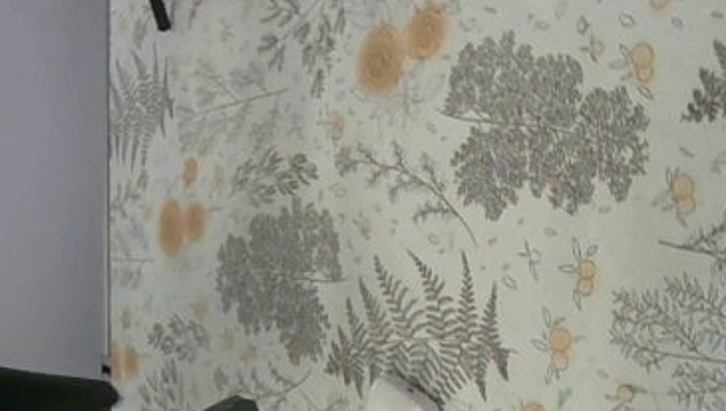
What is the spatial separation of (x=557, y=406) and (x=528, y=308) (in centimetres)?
4.9

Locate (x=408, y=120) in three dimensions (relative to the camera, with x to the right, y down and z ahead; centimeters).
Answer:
(2.6, -4.6, 48.1)

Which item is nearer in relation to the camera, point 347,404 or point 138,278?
point 347,404

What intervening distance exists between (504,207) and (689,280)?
0.110 meters

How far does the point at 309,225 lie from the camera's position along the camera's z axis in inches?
21.84

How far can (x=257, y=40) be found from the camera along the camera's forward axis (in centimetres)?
60.6

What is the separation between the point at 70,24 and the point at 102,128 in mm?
98

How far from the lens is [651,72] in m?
0.356

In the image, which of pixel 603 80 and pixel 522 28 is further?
pixel 522 28

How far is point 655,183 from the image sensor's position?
1.157 feet

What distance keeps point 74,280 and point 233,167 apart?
33.8 cm

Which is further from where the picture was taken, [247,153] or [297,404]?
[247,153]

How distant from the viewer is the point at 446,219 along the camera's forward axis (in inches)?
17.93

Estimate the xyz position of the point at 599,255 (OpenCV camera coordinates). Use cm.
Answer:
(10.6, 2.2, 37.4)

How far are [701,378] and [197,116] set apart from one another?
1.470 feet

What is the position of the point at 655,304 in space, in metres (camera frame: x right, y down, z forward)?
(0.124, 0.042, 0.350)

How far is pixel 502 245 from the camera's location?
423mm

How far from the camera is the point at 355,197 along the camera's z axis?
51.7cm

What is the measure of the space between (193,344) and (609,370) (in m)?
0.391

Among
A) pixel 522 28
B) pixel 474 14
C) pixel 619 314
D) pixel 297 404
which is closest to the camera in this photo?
pixel 619 314

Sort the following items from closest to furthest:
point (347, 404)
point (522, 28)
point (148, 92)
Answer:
point (522, 28) < point (347, 404) < point (148, 92)

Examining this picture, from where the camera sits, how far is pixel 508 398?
0.416 meters

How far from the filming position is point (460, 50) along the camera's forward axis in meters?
0.450
